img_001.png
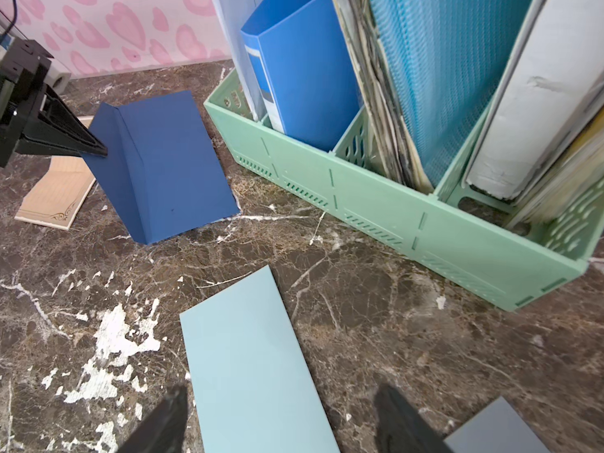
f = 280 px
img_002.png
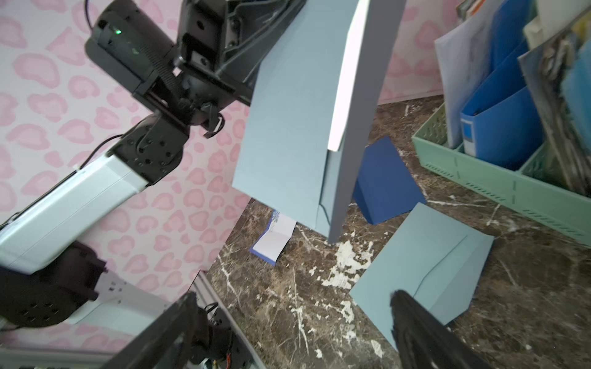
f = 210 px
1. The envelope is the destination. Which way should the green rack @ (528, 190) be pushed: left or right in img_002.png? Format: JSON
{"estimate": "left"}
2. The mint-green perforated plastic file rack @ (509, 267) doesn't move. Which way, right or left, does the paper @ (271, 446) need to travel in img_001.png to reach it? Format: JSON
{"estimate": "right"}
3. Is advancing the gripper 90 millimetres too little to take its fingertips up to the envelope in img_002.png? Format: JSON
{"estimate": true}
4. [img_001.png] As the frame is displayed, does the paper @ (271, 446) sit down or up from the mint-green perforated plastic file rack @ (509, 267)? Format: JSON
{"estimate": "down"}
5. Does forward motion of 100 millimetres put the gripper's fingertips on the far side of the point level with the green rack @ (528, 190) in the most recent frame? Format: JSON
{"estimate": false}
